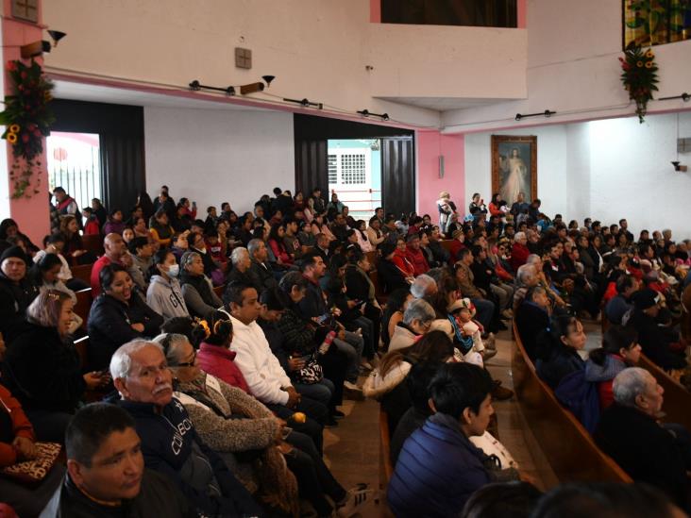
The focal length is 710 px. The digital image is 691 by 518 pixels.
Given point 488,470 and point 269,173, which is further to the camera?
point 269,173

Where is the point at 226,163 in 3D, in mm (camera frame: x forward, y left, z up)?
(14766, 2474, 1975)

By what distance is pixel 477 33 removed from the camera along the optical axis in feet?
47.5

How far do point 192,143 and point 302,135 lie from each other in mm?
2660

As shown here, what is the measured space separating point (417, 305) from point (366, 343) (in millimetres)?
2325

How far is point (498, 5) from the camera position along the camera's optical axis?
1472cm

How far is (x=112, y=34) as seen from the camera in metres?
8.23

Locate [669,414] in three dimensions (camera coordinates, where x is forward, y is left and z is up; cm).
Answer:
(497, -226, -109)

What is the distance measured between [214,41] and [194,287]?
16.3 feet

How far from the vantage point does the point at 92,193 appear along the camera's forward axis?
13477mm

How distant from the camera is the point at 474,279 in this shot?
29.7ft

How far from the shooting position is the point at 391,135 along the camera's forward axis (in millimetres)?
16828

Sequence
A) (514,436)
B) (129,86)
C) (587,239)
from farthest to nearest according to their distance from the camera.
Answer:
(587,239)
(129,86)
(514,436)

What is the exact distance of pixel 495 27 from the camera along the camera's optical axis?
14.6m

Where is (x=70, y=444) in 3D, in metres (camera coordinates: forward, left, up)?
(2.04, 0.79, -0.53)

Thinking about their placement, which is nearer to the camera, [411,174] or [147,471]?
[147,471]

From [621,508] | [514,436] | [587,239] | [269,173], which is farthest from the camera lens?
[269,173]

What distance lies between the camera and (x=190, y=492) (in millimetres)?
2709

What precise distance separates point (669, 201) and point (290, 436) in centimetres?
1446

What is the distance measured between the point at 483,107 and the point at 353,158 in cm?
700

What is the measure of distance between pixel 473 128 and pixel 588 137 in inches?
138

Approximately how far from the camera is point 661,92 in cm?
1292

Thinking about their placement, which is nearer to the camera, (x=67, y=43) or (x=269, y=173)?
(x=67, y=43)
